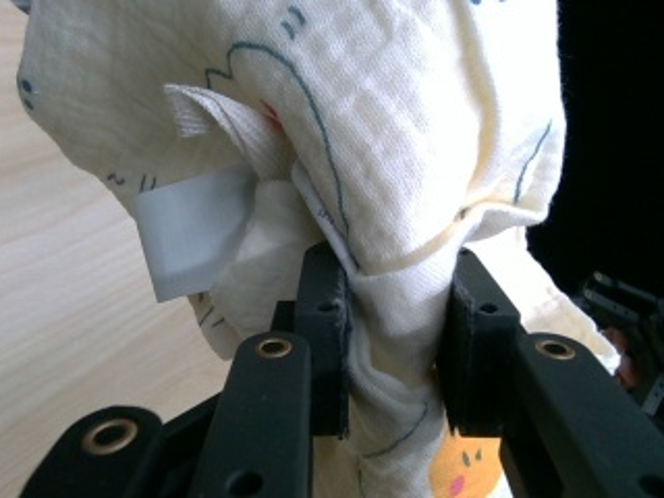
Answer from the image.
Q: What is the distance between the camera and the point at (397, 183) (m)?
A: 0.082 metres.
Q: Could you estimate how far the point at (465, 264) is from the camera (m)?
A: 0.092 metres.
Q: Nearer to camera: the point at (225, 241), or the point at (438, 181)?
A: The point at (438, 181).
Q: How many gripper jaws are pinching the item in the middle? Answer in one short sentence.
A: Two gripper jaws are pinching it.
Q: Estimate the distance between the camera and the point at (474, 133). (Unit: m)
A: 0.086 metres.
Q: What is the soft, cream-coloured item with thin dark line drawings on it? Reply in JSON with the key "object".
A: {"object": "cloth"}
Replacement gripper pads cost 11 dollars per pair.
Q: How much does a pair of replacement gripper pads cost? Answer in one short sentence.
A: A pair costs 11 dollars.
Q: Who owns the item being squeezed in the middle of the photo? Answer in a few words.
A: Can't tell from the photo.
